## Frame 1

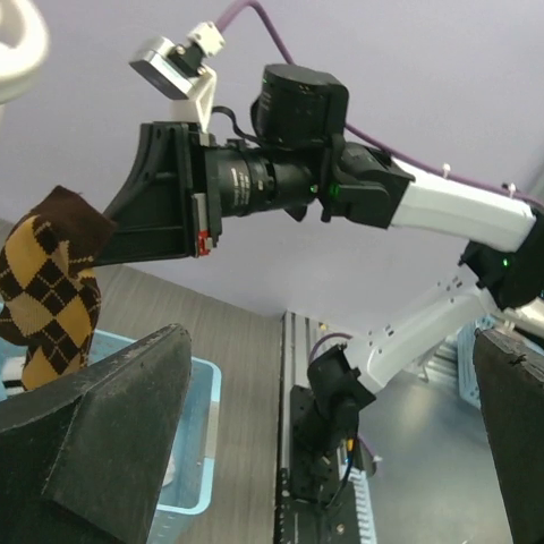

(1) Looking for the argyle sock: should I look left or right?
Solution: left
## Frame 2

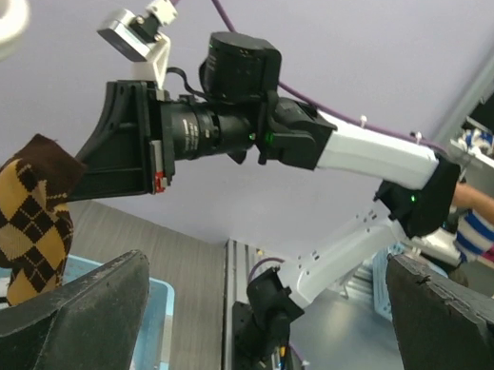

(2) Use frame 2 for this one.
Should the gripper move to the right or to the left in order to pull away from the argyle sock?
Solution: right
